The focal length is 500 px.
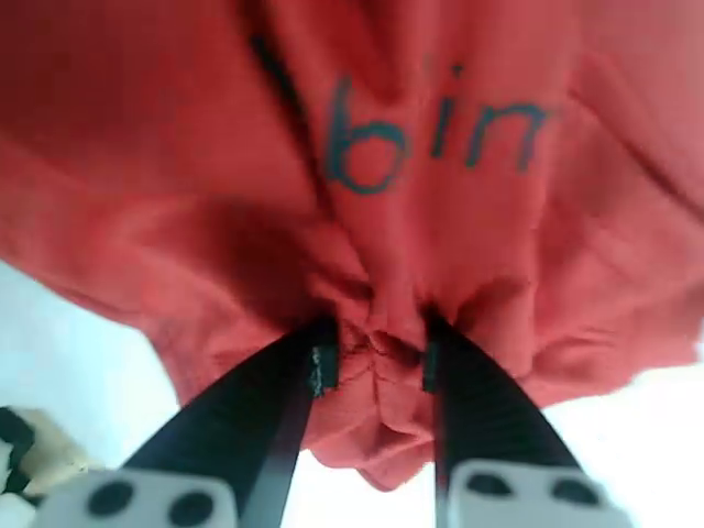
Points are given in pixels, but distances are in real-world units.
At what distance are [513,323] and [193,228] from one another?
8.3 centimetres

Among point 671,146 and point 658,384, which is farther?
point 658,384

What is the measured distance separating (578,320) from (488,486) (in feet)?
0.217

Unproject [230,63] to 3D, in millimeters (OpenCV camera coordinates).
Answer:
(-24, -40, 103)

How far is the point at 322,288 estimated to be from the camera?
0.129 meters

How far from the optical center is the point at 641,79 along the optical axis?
3.90 inches

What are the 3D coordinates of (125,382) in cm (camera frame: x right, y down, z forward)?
(-7.1, 4.0, 16.1)

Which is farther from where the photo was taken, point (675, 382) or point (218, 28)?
point (675, 382)

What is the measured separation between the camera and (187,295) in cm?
13.2

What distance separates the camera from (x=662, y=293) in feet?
0.397

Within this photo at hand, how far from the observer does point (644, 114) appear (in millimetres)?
102

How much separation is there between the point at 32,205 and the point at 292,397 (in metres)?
0.079

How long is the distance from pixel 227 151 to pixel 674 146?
3.75 inches

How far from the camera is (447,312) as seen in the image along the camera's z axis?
131 mm

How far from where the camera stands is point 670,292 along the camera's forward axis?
0.121m

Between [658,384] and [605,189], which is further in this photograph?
[658,384]

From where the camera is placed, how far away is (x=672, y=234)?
11.3 cm

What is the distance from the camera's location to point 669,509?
0.552 ft

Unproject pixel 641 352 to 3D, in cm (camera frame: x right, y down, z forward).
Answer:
(7.7, 2.5, 13.1)

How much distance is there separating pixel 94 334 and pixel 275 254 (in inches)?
2.70

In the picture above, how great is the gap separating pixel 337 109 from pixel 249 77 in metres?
0.019
